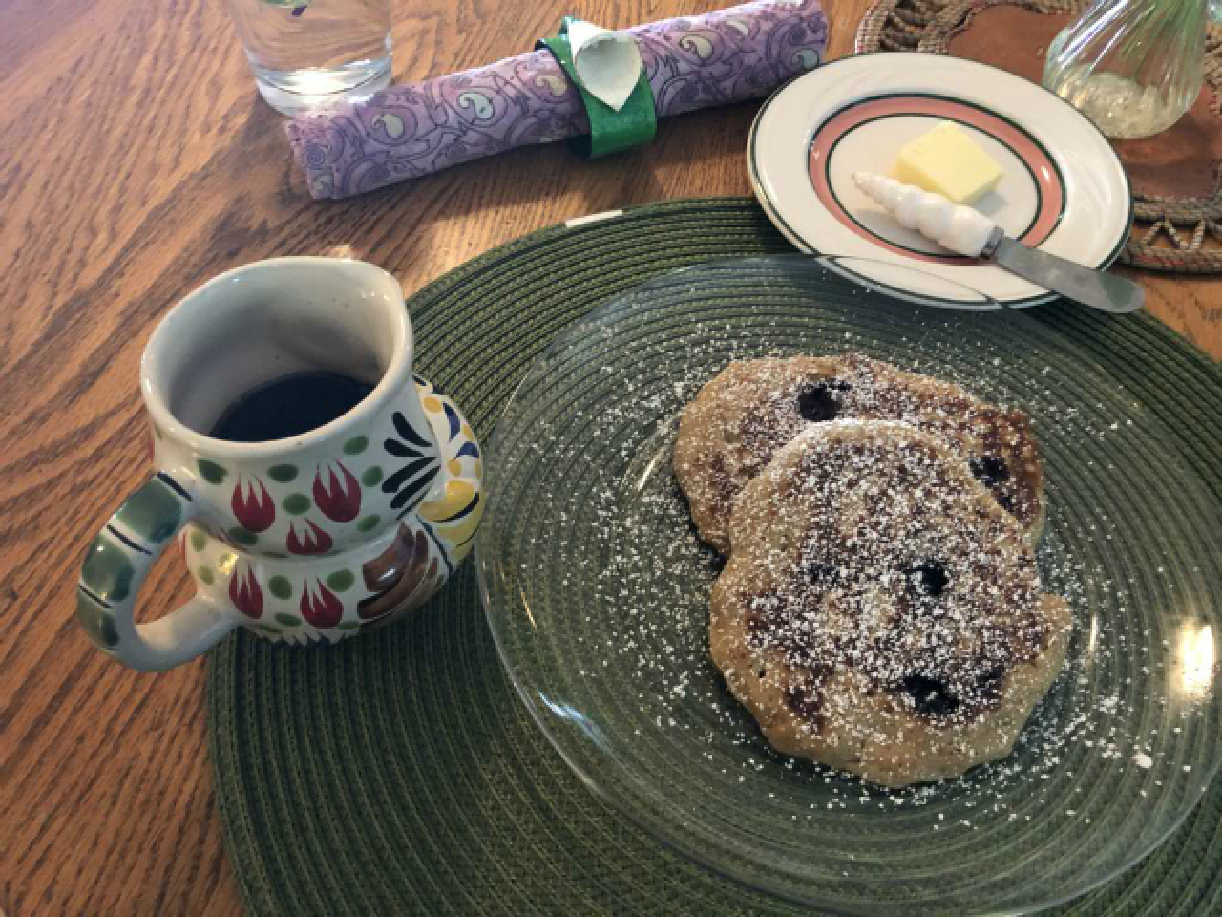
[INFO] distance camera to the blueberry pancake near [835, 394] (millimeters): 456
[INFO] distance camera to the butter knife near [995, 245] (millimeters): 510
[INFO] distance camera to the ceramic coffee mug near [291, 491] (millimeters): 357
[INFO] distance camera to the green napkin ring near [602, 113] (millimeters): 550
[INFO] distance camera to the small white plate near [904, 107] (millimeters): 565
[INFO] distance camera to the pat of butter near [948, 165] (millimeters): 530
